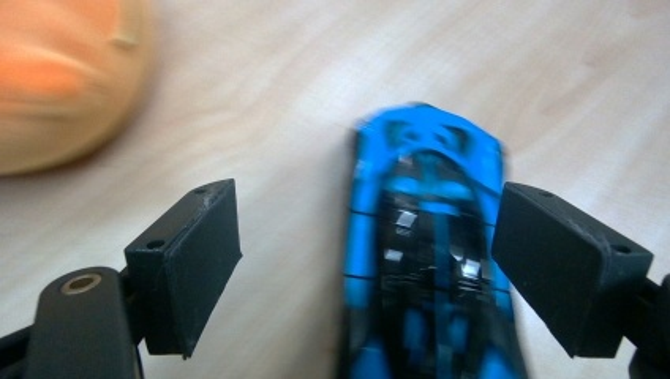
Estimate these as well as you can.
Quick one: depth of the surface at 305,18? Use metres. Round it. Digits only.
0.21
Distance from camera: which is greater, the surface at 361,327 or the surface at 342,63?
surface at 342,63
Range to the surface at 386,343? Use metres. Round it. Digits only.
0.12
